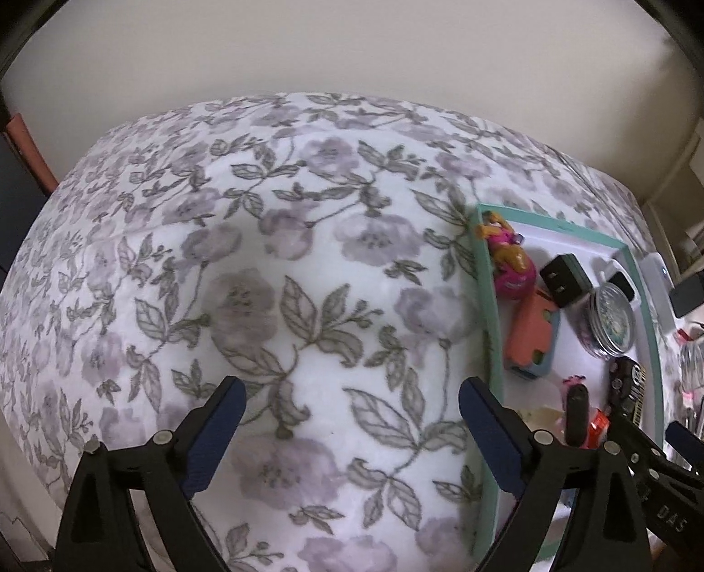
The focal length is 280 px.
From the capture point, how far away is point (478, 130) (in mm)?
335

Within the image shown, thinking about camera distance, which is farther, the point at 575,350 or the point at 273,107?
the point at 273,107

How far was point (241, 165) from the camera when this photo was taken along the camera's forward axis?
11.61 inches

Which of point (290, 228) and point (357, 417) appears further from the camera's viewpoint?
point (290, 228)

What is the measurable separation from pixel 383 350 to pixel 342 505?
11.4cm

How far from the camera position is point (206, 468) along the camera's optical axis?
0.219 ft

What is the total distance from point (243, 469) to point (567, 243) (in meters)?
0.368

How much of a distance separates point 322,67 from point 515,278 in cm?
42.9

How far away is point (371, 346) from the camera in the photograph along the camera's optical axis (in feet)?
0.640

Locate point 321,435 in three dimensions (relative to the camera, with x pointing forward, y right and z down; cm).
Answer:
(16.6, -2.0, 9.9)

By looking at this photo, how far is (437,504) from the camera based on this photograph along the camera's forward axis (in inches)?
5.51

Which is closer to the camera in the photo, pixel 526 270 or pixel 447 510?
pixel 447 510

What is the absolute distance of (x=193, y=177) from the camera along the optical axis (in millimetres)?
289

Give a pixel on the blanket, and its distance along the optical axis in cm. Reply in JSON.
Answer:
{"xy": [261, 286], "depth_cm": 21.8}

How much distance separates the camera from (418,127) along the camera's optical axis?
0.328m

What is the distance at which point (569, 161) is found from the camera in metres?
0.324

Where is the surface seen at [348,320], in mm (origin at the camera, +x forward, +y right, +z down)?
(205, -3, 26)

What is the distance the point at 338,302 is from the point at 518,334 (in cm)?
13.9
